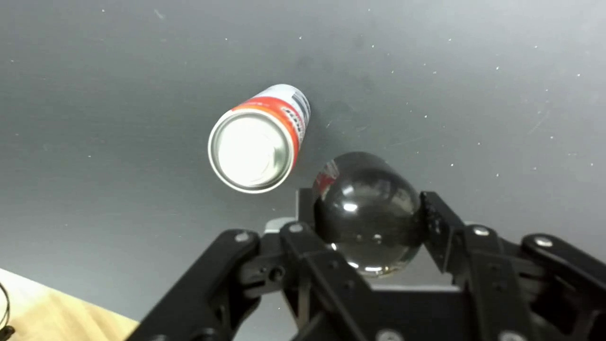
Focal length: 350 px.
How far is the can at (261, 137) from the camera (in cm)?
19.9
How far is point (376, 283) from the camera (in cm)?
40.1
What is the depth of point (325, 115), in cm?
33.7
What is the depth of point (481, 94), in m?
0.319
